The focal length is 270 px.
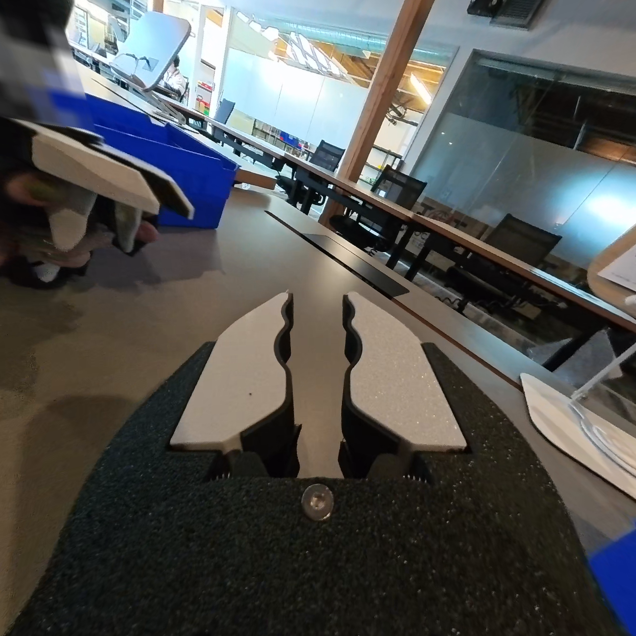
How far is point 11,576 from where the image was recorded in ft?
0.315

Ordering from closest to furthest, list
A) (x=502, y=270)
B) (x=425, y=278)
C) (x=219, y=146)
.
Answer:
1. (x=219, y=146)
2. (x=502, y=270)
3. (x=425, y=278)

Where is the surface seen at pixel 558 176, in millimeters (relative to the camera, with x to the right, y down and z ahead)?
(2517, -1483, 2795)

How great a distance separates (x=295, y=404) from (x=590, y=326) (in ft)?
5.536

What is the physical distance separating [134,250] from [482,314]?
3.886m

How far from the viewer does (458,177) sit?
131.44 inches

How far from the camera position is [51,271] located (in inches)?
7.83

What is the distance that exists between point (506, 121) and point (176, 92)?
4.597 meters

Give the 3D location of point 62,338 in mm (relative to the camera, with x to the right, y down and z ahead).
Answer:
(-169, 14, 177)

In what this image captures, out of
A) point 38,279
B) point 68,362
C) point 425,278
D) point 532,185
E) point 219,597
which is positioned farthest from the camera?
point 425,278

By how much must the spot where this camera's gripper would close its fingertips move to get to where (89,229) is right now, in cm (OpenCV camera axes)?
(-15.3, -4.9, 3.7)

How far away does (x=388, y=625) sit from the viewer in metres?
0.036

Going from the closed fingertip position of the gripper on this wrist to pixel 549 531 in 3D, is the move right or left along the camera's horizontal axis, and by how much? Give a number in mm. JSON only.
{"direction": "right", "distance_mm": 42}

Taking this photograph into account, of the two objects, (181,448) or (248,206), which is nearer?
(181,448)

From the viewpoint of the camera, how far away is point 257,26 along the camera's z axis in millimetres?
4774

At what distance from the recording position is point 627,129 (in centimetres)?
246.8

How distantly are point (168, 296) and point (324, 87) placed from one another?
17.431ft

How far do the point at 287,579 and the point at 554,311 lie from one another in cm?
174.5

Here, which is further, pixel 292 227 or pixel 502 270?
pixel 502 270

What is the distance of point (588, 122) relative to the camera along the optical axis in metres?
2.609

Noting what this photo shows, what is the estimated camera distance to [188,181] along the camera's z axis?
34.5 centimetres

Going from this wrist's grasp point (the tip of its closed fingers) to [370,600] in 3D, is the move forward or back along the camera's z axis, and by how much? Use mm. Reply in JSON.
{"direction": "back", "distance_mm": 105}

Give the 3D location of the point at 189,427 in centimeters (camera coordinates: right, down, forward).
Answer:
(-3.1, 2.7, 6.5)

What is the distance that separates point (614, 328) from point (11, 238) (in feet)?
6.201

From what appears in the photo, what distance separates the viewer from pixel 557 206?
2828 millimetres

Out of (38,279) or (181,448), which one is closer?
(181,448)

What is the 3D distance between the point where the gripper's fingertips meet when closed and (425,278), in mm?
4006
